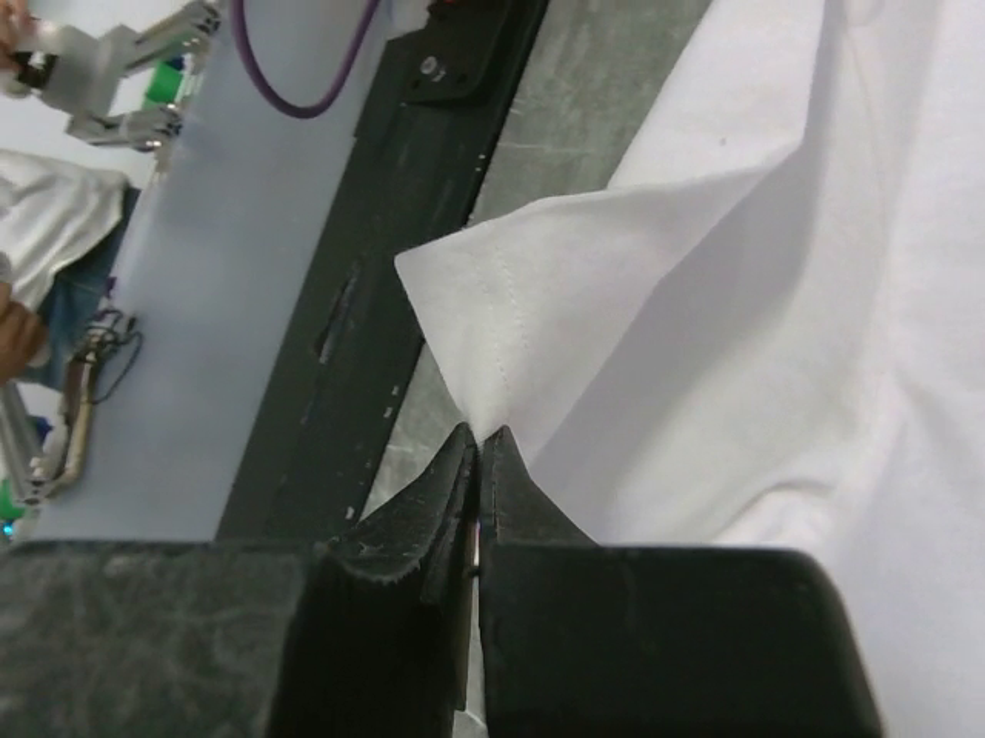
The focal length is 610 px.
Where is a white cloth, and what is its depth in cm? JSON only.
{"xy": [59, 206], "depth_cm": 92.1}
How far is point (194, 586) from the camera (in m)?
0.033
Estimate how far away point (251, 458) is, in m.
0.363
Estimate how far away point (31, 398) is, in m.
0.893
